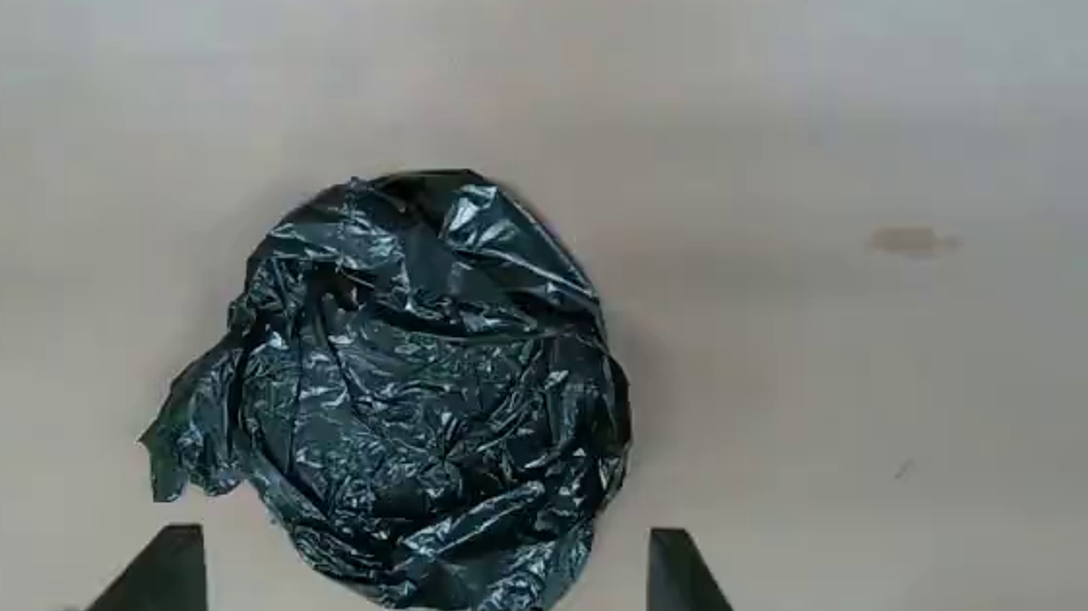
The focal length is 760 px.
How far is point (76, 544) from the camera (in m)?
0.677
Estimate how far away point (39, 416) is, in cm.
63.8
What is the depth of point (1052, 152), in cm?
56.5
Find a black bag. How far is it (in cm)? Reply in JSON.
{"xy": [414, 386], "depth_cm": 62.0}
